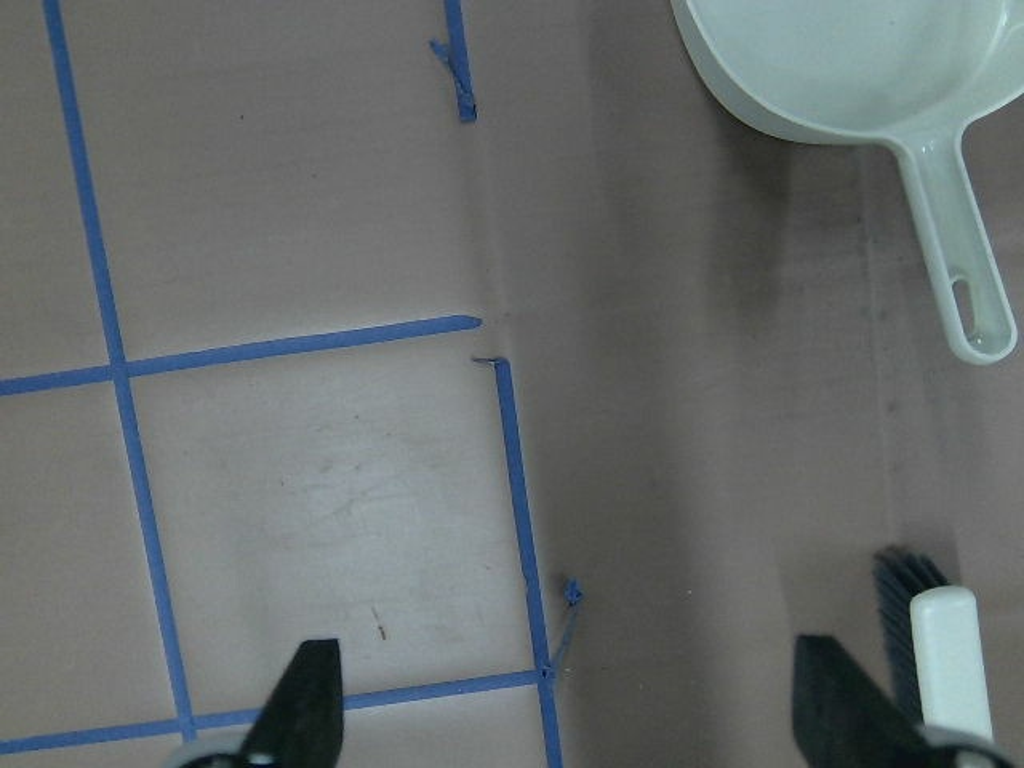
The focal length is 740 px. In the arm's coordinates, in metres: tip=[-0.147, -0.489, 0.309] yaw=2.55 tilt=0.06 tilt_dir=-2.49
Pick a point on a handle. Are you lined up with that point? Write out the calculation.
Handle: pixel (980, 327)
Spot straight below the gripper: (530, 449)
Offset right in the image ≈ 0.234 m
Offset up in the image ≈ 0.072 m
Image right, in the arm's axes = (cos(yaw), sin(yaw)) = (cos(2.55), sin(2.55)) = (-0.830, 0.558)
Image up, in the arm's axes = (-sin(yaw), cos(yaw)) = (-0.558, -0.830)
Move = offset right × image right + offset up × image up = 0.234 × (-0.830, 0.558) + 0.072 × (-0.558, -0.830) = (-0.234, 0.071) m
Goal = tip + move = (-0.147, -0.489) + (-0.234, 0.071) = (-0.381, -0.418) m
Distance to move = √((-0.234)² + 0.071²) = 0.245 m
Lined up (within 0.02 m)? 0.245 ≥ 0.02, so no
